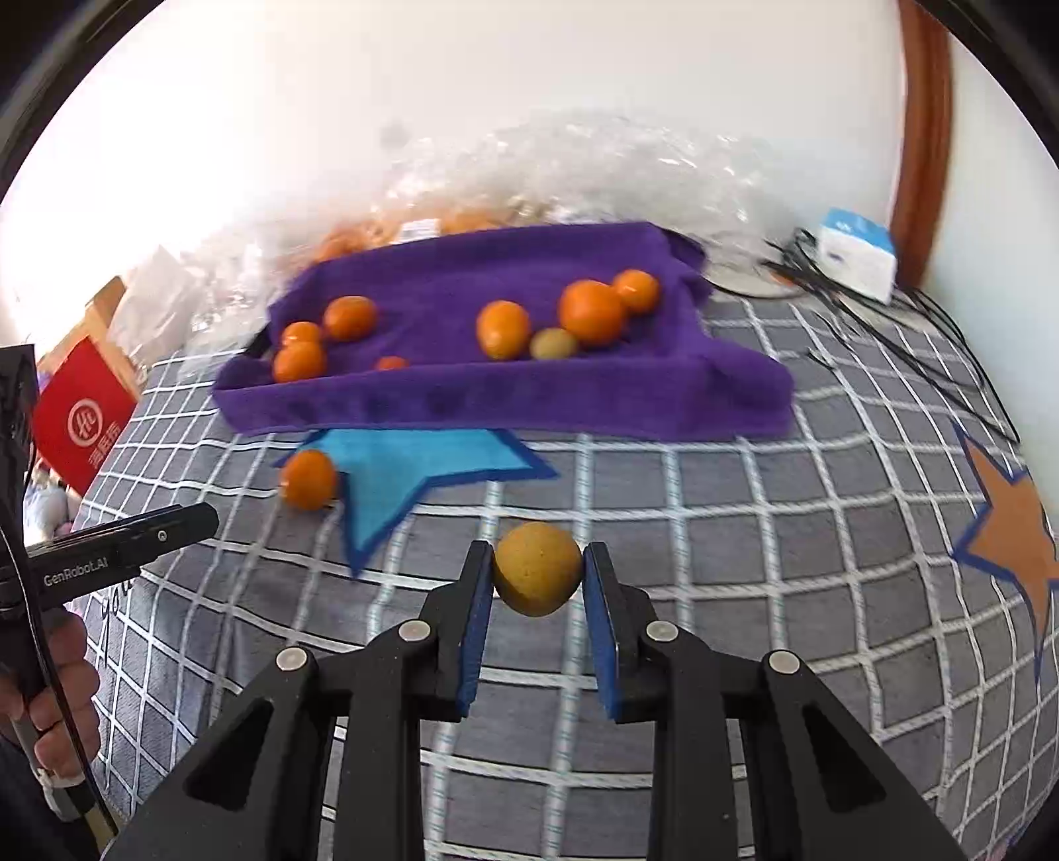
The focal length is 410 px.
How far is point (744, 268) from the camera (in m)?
0.323
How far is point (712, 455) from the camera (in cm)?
19.3
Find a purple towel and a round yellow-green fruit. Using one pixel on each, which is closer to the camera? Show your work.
Purple towel: at (670, 381), depth ≈ 18.8 cm
Round yellow-green fruit: at (538, 557), depth ≈ 10.8 cm
Comparison: 10.8 < 18.8
Closer to the camera: round yellow-green fruit
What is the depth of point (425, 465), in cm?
21.0
